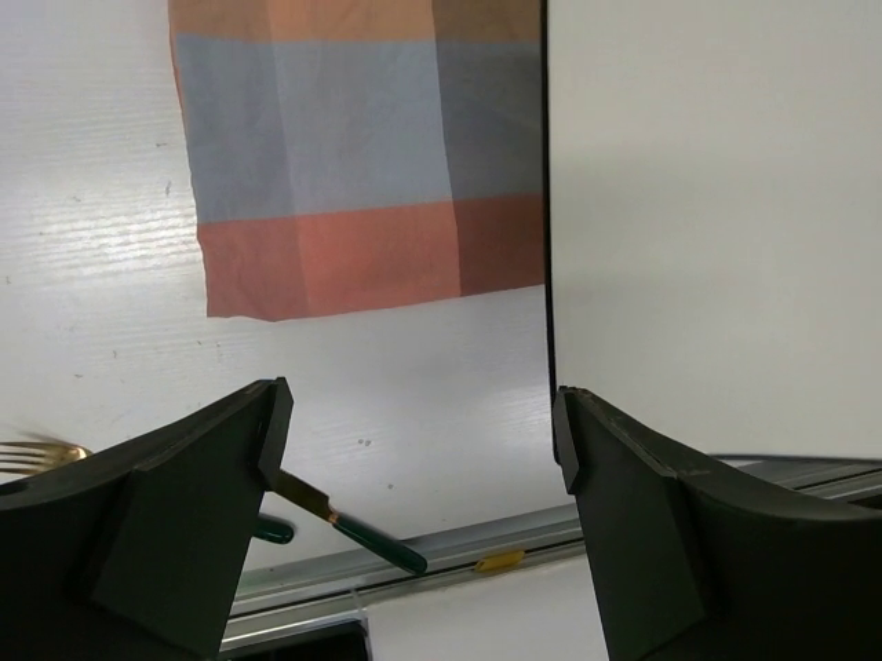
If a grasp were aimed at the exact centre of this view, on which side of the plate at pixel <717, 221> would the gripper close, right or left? left
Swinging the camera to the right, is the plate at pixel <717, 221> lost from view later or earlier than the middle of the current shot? later
